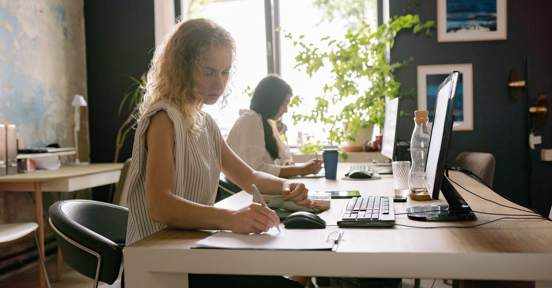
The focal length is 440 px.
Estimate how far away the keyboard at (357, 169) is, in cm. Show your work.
Endpoints: (345, 170), (373, 169)
Real span ≈ 16.3 cm
Span in pixels = sqrt((373 - 345)^2 + (170 - 169)^2) = 28 px
Distance from the camera = focal length * real span / span in pixels = 440 * 16.3 / 28 = 256.1 cm
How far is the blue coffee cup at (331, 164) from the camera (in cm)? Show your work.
Endpoints: (330, 148), (330, 179)
Real span ≈ 16.4 cm
Span in pixels = 179 - 148 = 31 px
Distance from the camera = focal length * real span / span in pixels = 440 * 16.4 / 31 = 232.8 cm
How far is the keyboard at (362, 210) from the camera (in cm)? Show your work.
Endpoints: (337, 221), (395, 221)
Real span ≈ 16.1 cm
Span in pixels = 395 - 337 = 58 px
Distance from the camera = focal length * real span / span in pixels = 440 * 16.1 / 58 = 122.1 cm
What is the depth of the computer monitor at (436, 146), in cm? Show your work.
Endpoints: (452, 71), (467, 221)
Real span ≈ 39.8 cm
Span in pixels = sqrt((467 - 452)^2 + (221 - 71)^2) = 151 px
Distance from the camera = focal length * real span / span in pixels = 440 * 39.8 / 151 = 116.0 cm
